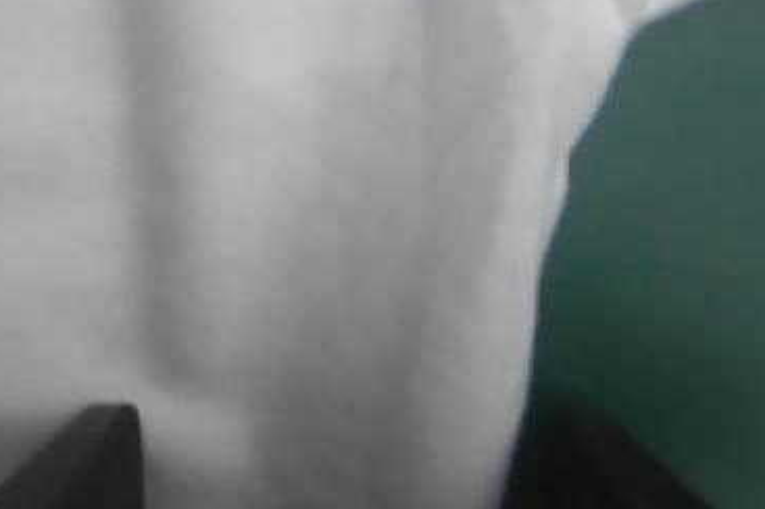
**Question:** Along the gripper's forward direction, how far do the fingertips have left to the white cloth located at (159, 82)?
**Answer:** That'd be 0.012 m.

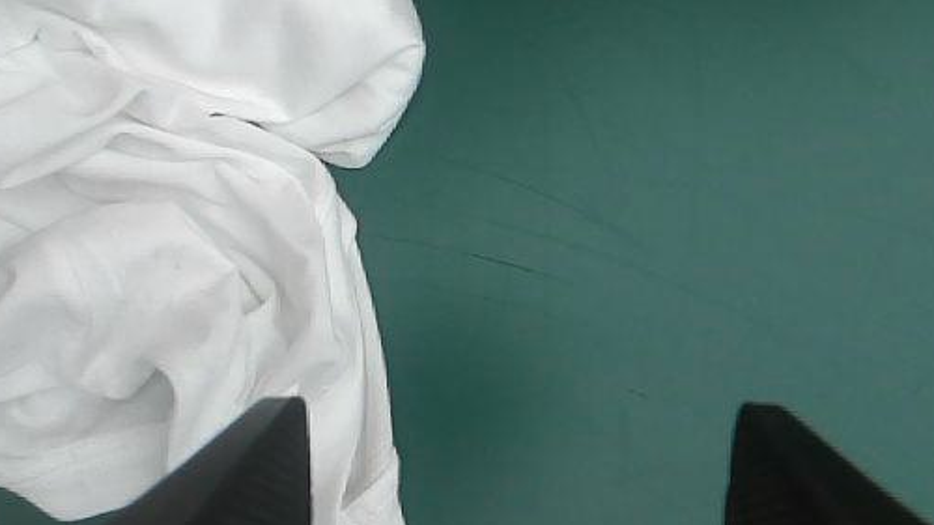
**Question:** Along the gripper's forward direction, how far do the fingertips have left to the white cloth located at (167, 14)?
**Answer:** That'd be 0.186 m.

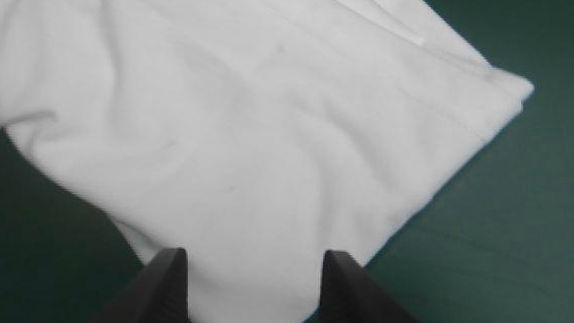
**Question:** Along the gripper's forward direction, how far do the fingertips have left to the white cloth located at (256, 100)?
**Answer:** That'd be 0.105 m.

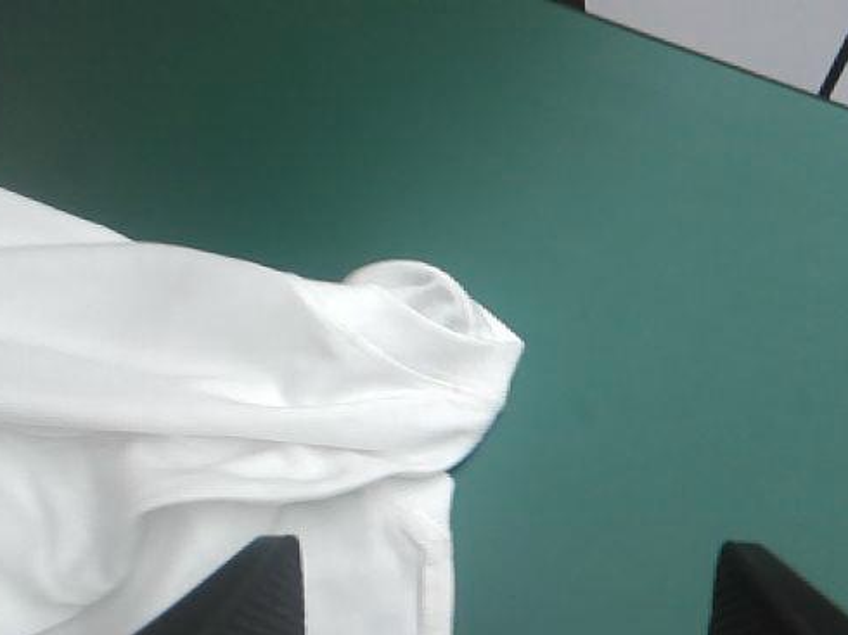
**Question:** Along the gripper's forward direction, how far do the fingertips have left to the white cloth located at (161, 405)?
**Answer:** That'd be 0.174 m.

